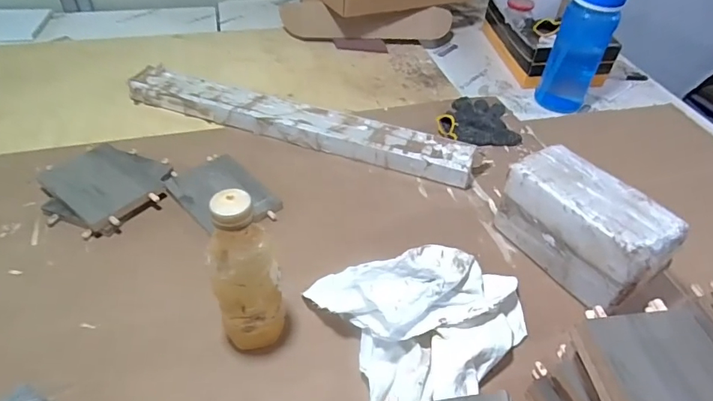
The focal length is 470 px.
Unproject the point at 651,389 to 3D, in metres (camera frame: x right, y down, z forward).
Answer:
(0.244, 0.157, 0.387)

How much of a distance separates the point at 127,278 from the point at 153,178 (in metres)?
0.181

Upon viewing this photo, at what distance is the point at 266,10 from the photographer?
1328 millimetres

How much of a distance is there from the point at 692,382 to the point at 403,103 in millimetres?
720

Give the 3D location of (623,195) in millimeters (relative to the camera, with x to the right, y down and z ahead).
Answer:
(346, -7, 605)

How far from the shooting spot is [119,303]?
0.593 meters

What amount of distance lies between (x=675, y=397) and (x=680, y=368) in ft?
0.103

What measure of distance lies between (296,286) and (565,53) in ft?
2.509

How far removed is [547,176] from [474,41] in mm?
747

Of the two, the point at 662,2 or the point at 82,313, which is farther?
the point at 662,2

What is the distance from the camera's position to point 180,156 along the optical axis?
79.9 cm

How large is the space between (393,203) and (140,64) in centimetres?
62.5

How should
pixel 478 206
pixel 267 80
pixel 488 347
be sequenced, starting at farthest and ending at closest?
pixel 267 80 > pixel 478 206 > pixel 488 347

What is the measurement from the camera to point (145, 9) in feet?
4.084

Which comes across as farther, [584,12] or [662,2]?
[662,2]

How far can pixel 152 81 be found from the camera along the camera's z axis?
90.6 centimetres

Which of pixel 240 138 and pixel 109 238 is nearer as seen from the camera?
pixel 109 238

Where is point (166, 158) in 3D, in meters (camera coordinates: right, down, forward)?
(-0.322, -0.072, 0.793)

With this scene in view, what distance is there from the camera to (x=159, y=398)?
1.673 ft

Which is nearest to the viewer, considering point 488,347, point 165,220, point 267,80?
point 488,347

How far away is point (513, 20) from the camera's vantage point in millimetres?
1228

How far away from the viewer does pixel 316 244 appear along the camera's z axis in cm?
71.2

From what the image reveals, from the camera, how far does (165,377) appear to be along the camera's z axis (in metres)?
0.526
